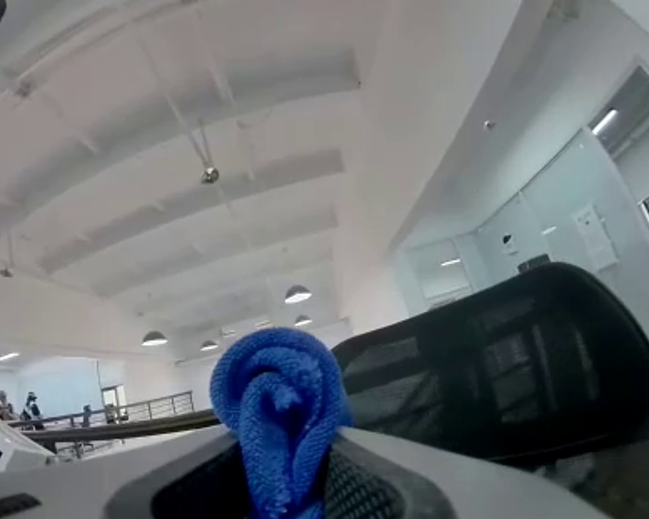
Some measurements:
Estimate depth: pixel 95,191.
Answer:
245 centimeters
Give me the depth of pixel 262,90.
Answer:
239 centimeters
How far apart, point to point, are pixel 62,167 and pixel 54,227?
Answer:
124 centimeters
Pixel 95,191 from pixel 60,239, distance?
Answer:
129 centimeters
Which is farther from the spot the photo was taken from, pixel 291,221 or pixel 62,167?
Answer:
pixel 291,221
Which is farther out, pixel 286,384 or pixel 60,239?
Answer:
pixel 60,239
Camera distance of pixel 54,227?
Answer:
246 centimeters
